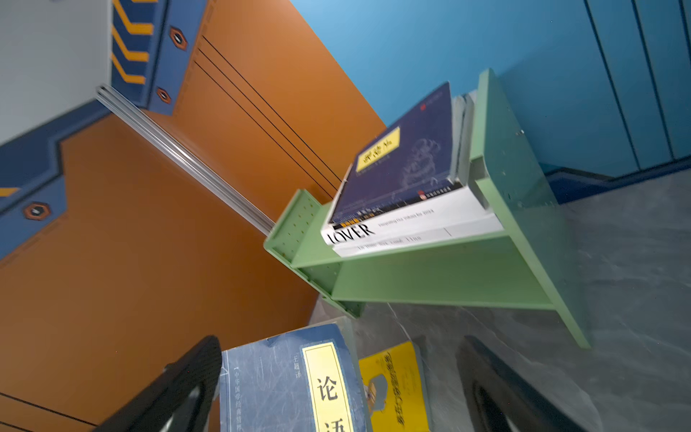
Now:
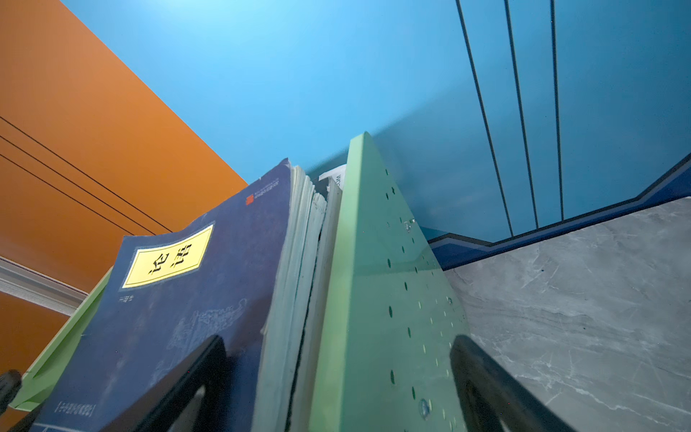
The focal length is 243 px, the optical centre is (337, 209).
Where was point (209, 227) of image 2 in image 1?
[397, 127]
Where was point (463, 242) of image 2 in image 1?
[578, 177]
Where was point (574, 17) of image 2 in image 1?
out of view
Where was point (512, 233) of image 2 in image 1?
[639, 167]
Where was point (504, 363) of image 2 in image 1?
[611, 269]
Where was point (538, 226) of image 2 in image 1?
[673, 158]
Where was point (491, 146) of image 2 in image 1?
[611, 78]
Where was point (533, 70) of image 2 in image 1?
[656, 3]
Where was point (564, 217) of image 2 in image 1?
out of view
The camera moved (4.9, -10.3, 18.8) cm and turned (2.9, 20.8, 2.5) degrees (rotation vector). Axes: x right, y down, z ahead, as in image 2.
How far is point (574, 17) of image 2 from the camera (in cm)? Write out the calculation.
Same point in image 1: out of view, so can't triangulate
Depth by eye ~ 22.9 cm
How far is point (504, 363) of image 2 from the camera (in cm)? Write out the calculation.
Same point in image 1: (611, 269)
Lens distortion: small, but non-square pixels can throw off triangulation
Depth by eye ~ 33.9 cm
